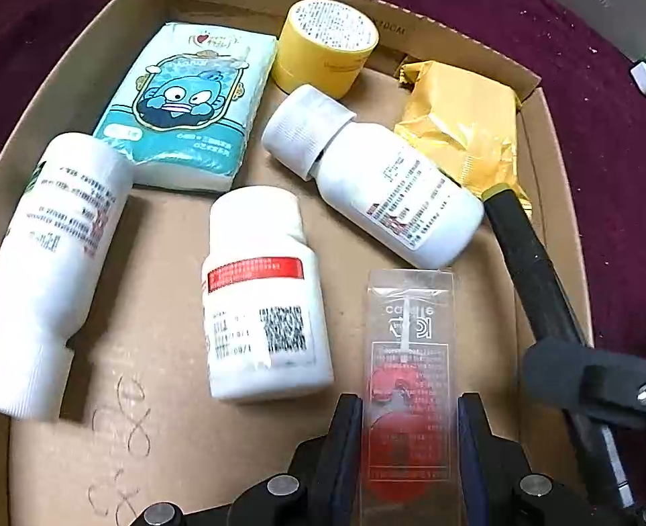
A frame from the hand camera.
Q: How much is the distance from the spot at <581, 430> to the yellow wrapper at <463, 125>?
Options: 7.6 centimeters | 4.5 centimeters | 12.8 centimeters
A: 12.8 centimeters
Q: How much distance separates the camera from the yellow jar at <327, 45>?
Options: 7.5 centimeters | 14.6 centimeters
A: 14.6 centimeters
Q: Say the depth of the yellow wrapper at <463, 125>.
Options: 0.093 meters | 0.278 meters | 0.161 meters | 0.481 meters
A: 0.161 meters
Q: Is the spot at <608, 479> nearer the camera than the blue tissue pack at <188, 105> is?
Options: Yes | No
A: Yes
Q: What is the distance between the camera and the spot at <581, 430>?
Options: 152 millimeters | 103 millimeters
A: 103 millimeters
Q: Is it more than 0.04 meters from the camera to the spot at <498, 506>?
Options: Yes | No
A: Yes
